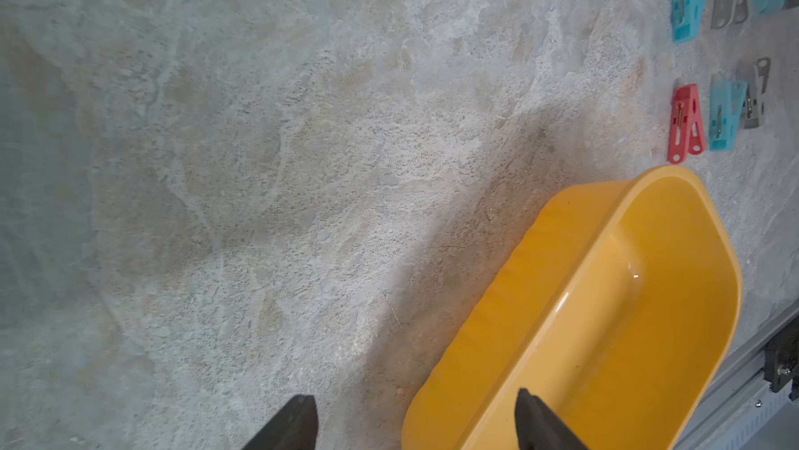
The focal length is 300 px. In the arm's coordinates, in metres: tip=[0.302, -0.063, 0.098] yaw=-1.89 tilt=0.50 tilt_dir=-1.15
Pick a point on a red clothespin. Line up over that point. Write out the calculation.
Red clothespin: at (687, 122)
Going straight down, the gripper lands at: (363, 304)
Offset right in the picture ≈ 0.265 m
Offset up in the picture ≈ 0.112 m
Picture right, in the arm's axes = (cos(yaw), sin(yaw)) = (cos(-1.89), sin(-1.89)) = (-0.314, -0.949)
Picture up, in the arm's axes = (-sin(yaw), cos(yaw)) = (0.949, -0.314)
Move = offset right × picture right + offset up × picture up = 0.265 × (-0.314, -0.949) + 0.112 × (0.949, -0.314) = (0.023, -0.287) m
Target = tip + move = (0.302, -0.063) + (0.023, -0.287) = (0.325, -0.350) m
Length of the move = √(0.023² + (-0.287)²) = 0.288 m
Already lined up (within 0.02 m)? 0.288 ≥ 0.02, so no
